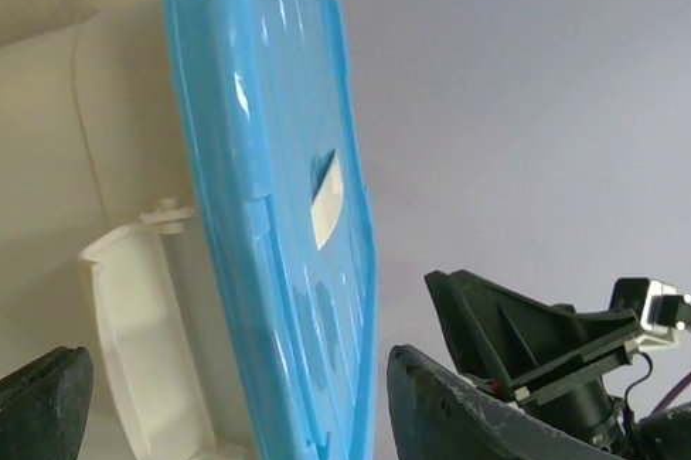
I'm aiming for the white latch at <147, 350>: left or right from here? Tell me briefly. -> Left for the white latch at <147, 350>.
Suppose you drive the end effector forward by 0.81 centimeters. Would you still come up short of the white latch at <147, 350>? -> yes
